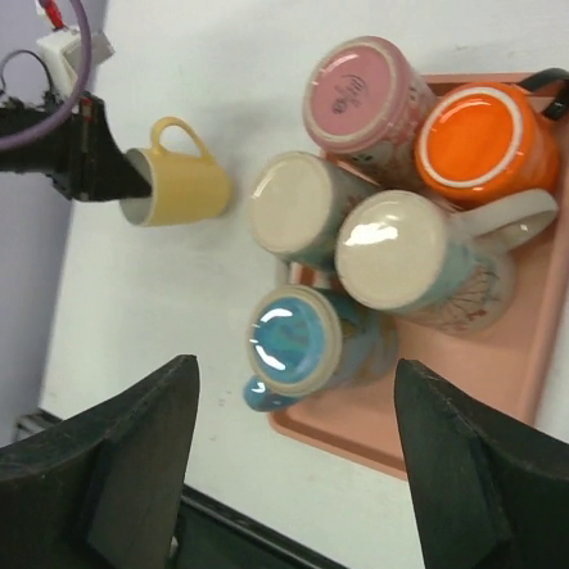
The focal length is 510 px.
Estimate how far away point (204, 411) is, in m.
0.590
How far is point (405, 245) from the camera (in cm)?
30.4
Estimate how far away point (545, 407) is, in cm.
39.2
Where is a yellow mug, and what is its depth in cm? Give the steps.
Position in the image: (183, 190)
Edge pixels: (126, 217), (208, 152)
Apparent span = sqrt((208 - 126)^2 + (217 - 152)^2) = 105 px
Real span ≈ 11.4 cm
Distance = focal length * real span / apparent span = 510 * 11.4 / 105 = 55.4 cm
